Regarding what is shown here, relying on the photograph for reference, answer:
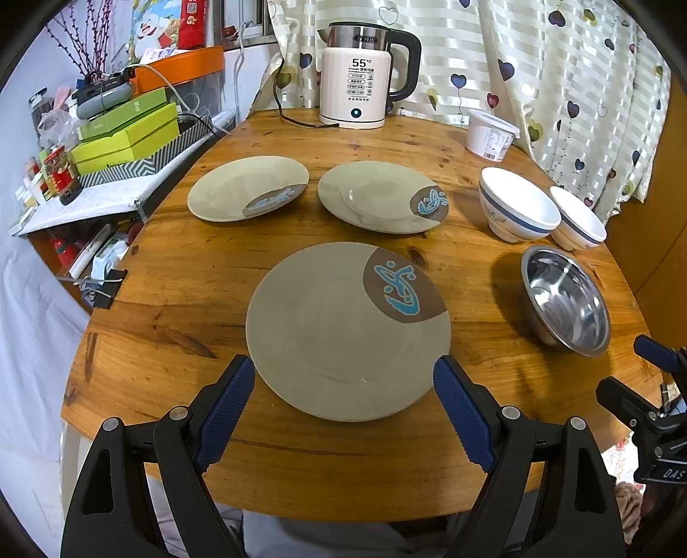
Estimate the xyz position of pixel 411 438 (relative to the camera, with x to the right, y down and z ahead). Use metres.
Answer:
(0.046, 0.099, 0.149)

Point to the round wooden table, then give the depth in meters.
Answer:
(180, 279), 0.218 meters

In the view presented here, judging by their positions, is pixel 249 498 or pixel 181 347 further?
pixel 181 347

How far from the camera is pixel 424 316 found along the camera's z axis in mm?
196

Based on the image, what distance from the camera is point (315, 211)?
0.282 m

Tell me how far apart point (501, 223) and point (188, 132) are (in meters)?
0.574

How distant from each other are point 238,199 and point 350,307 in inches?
7.45

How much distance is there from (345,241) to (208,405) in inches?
8.15

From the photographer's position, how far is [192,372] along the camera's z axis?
16.7 centimetres

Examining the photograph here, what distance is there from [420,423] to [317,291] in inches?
5.00

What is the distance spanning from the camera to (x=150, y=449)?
0.053 metres

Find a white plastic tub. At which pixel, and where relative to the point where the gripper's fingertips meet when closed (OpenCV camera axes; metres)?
(490, 135), offset (0.290, -0.332, 0.262)

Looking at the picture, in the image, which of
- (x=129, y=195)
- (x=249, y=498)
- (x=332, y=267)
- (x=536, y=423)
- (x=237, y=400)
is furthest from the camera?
(x=129, y=195)

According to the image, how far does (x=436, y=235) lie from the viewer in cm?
27.1

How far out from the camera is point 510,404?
160 millimetres

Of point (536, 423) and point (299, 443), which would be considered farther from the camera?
point (299, 443)

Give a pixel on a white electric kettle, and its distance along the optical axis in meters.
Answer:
[365,82], 0.391 meters

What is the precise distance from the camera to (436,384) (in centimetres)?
10.8

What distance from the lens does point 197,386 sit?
0.161 metres

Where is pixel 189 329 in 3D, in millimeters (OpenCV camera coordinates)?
(-124, 33, 188)
